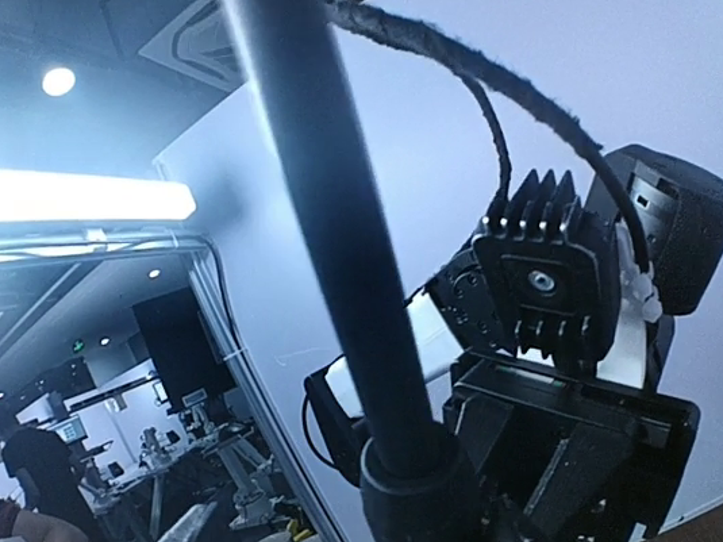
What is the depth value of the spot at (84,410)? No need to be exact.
Roughly 132 inches
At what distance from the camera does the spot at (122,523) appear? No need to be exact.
Roughly 106 inches
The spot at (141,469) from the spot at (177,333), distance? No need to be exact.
Roughly 128 inches
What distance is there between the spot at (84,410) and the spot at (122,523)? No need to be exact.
Roughly 45 inches
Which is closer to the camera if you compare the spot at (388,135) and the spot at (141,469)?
The spot at (388,135)
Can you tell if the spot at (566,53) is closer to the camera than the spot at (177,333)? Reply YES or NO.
YES
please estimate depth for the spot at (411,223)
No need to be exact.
Roughly 25 inches
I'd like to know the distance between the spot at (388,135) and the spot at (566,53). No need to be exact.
Roughly 11 inches
